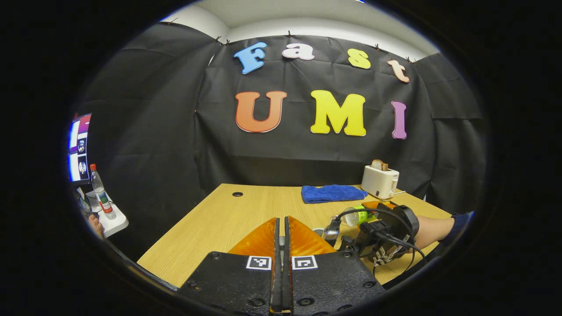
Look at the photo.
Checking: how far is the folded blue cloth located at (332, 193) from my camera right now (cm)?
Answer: It's about 61.2 centimetres away.
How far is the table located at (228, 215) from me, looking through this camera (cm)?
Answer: 43.3 centimetres.
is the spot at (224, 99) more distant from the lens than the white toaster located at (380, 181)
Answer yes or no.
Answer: yes
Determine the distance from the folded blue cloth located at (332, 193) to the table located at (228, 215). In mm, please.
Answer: It's about 464 millimetres.
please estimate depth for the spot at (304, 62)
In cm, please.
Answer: The depth is 70.6 centimetres.
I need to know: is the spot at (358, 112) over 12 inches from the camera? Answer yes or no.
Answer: yes
